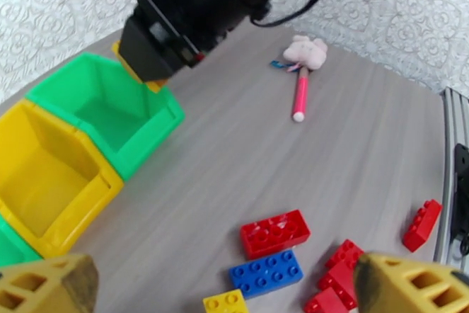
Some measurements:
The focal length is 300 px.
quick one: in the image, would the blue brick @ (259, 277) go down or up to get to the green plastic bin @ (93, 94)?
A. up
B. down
A
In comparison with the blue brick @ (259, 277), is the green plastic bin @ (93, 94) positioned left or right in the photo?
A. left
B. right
A
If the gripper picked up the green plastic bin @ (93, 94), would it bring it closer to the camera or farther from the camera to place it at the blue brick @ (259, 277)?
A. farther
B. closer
B
